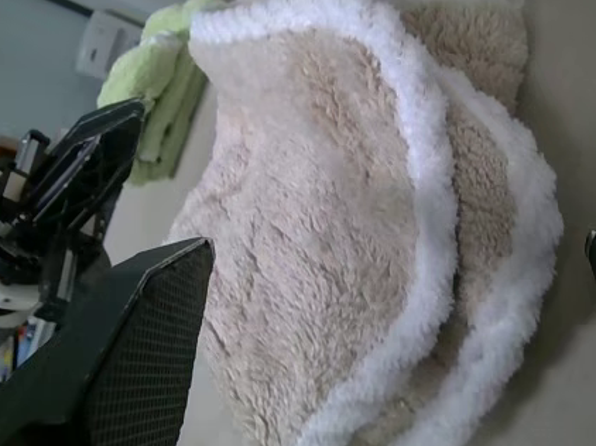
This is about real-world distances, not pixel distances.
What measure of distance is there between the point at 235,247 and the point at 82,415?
9.4 centimetres

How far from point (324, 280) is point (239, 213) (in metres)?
0.046

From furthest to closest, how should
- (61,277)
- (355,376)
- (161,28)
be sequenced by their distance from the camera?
(161,28) > (61,277) > (355,376)

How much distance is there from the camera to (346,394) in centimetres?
10.3

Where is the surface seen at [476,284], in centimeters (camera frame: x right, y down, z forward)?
(3.1, 1.1, 9.5)

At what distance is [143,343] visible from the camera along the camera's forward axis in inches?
2.85

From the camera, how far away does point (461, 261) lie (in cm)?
9.7

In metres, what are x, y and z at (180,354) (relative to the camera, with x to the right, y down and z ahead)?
(-0.018, 0.020, 0.087)

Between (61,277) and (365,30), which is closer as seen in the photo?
(365,30)

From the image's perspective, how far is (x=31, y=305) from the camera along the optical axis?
0.936 feet

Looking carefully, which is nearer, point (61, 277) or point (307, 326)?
point (307, 326)

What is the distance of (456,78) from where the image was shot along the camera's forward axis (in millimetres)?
101

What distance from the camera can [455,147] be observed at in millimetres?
96

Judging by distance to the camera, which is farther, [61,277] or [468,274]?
[61,277]

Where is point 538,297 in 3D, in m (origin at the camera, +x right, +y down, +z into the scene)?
(0.041, 0.013, 0.093)

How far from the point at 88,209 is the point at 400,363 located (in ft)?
0.724

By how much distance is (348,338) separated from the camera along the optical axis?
0.349 ft

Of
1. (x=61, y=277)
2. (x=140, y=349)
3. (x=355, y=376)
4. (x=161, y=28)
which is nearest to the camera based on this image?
(x=140, y=349)

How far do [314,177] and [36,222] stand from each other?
0.199 metres

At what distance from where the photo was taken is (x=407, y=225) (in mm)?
100

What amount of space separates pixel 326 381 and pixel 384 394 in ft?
0.042

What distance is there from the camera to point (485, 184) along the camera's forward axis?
0.307 feet
